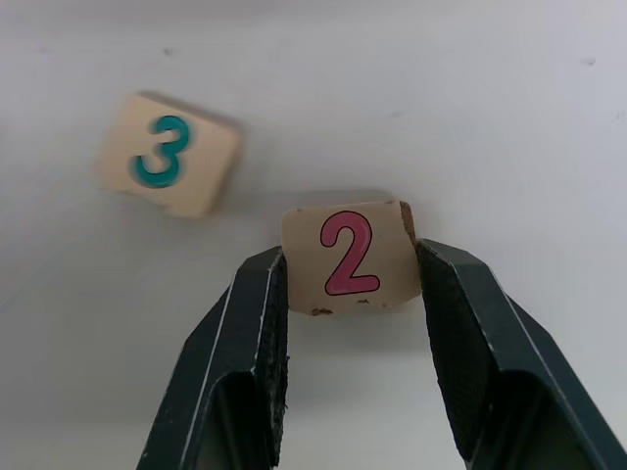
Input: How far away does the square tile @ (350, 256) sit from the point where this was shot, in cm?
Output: 9.6 cm.
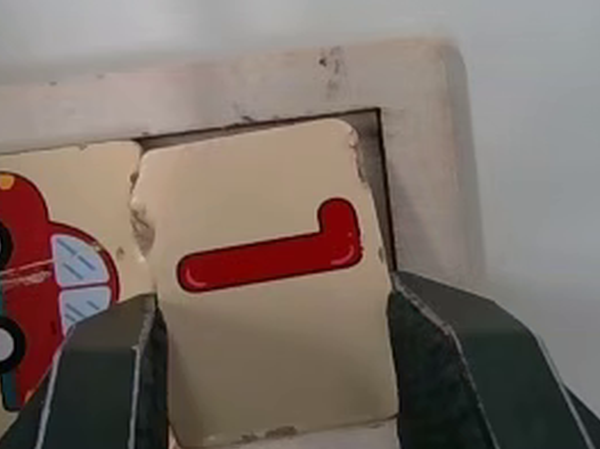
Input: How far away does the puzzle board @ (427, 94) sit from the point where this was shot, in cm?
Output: 11.1 cm.
